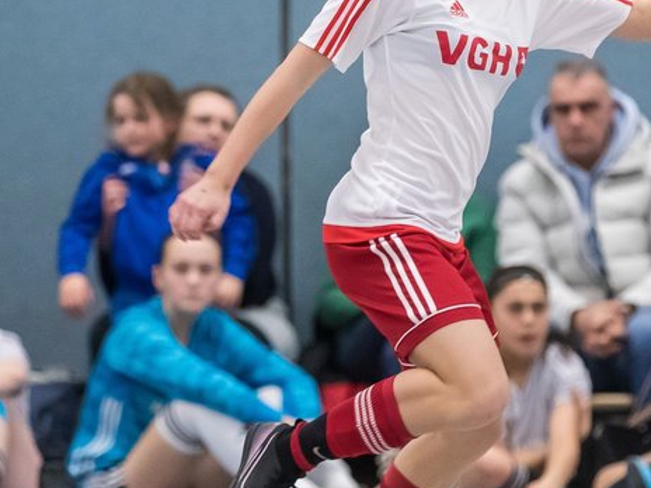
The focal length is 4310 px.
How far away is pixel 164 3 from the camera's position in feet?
67.2

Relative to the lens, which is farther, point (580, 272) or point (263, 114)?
point (580, 272)

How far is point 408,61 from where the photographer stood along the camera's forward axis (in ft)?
33.6

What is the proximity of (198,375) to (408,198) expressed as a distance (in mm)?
6152

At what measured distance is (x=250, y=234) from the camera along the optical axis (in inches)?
727

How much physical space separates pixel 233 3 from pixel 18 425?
4.45 m

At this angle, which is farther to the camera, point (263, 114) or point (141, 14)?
point (141, 14)

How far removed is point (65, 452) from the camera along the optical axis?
60.4 feet

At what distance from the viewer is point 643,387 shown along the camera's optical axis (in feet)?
55.9

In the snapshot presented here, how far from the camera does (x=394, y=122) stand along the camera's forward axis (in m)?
10.3

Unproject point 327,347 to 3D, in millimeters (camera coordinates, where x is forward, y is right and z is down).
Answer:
(18928, 9, 453)

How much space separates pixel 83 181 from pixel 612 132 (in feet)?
7.42

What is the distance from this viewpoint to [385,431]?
10097 millimetres

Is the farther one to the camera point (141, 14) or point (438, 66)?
point (141, 14)

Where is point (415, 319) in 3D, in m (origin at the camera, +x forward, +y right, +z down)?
(10.02, 0.21, 0.17)

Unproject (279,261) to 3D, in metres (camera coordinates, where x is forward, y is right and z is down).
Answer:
(20.13, -0.21, 0.08)

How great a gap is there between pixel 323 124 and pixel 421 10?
10.1 metres

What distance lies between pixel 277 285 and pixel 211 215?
10.2 metres

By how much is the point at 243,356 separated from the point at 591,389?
4.56 feet

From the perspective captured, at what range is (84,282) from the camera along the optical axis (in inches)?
687

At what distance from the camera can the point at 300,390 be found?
16.7 meters
